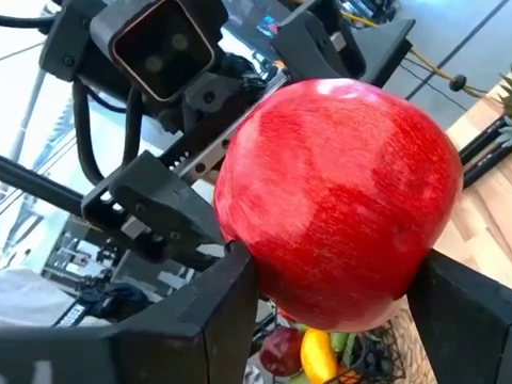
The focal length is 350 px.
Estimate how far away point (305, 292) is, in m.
0.093
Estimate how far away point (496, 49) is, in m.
2.050
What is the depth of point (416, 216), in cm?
8.7
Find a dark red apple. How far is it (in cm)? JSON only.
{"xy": [339, 187], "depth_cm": 8.6}
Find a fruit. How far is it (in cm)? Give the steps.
Location: (318, 357)
Edge pixels: (301, 356), (335, 356)
Span in pixels = 335 - 301 = 34 px
True span ≈ 5.6 cm
Distance = focal length * true span / span in pixels = 350 * 5.6 / 34 = 57.6 cm
